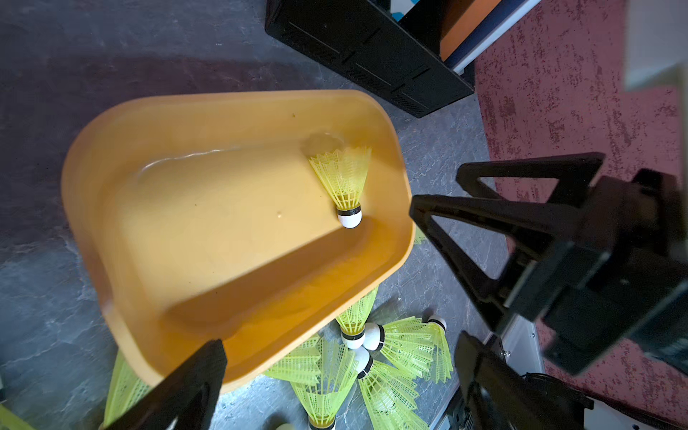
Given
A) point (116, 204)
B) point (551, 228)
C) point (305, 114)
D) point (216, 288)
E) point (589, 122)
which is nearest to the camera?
point (551, 228)

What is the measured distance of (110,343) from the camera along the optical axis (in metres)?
0.161

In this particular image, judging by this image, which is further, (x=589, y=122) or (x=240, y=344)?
(x=589, y=122)

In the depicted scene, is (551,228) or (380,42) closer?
(551,228)

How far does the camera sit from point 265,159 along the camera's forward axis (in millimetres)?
229

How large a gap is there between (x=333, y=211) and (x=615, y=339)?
218 mm

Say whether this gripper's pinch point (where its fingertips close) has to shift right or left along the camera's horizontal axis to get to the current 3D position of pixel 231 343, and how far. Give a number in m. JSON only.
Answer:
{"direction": "left", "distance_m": 0.082}

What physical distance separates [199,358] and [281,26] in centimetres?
26.4

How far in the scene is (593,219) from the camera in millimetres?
99

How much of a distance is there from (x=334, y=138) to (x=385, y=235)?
0.120 metres

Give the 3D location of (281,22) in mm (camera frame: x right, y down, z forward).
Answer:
(-56, -170, 229)

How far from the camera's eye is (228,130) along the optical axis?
18.8cm

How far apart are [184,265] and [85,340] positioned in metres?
0.067

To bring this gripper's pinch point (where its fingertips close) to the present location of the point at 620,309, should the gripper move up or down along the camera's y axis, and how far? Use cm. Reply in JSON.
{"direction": "up", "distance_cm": 1.8}

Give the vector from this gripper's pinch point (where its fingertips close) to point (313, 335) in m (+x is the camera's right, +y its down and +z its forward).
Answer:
(-0.022, 0.039, 0.094)

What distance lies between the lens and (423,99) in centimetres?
34.0

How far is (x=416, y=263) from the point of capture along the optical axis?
36.2 cm

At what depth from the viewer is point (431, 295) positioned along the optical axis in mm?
379

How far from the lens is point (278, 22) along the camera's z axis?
0.229 meters

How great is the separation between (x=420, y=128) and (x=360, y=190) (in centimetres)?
20.9

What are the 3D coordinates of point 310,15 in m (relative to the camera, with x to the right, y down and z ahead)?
(-0.028, -0.170, 0.221)

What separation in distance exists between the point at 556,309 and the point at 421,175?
0.983 ft

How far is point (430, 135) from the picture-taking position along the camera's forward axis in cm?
40.9

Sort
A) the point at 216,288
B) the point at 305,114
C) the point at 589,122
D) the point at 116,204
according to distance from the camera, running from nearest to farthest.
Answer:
the point at 116,204, the point at 216,288, the point at 305,114, the point at 589,122

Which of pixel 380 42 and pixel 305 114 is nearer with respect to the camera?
pixel 305 114

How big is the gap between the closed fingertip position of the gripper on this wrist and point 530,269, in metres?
0.087

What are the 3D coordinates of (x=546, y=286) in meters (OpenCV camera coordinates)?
(0.086, 0.028, 0.100)
